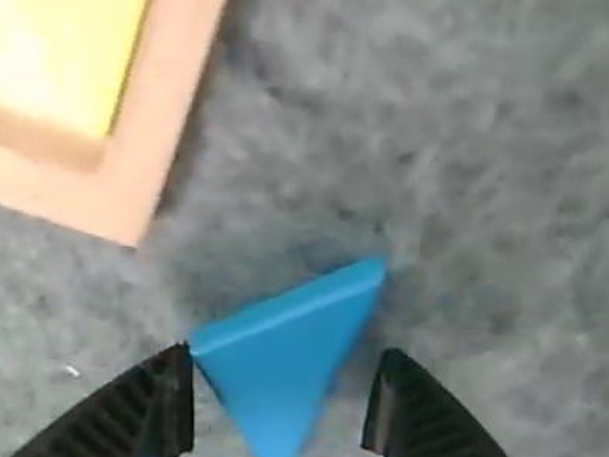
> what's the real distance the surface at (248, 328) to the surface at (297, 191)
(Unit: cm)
It's about 2.3 centimetres.
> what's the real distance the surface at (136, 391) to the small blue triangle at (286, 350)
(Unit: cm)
It's about 2.5 centimetres.
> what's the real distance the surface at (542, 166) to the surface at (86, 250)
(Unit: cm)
It's about 7.4 centimetres.
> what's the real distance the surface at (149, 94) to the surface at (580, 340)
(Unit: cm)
It's about 8.3 centimetres.
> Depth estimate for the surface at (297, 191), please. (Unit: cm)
About 11.2 centimetres from the camera.
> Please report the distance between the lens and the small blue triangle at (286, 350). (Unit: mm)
114 millimetres.
